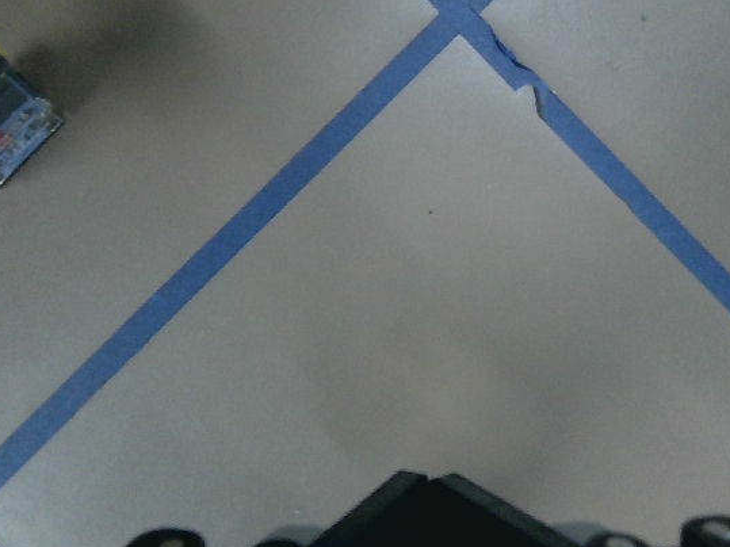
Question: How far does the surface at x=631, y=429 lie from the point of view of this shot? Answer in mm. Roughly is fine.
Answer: 221 millimetres

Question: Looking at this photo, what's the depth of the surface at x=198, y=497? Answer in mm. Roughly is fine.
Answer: 214 millimetres

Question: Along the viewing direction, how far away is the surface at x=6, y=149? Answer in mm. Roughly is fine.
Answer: 203 millimetres

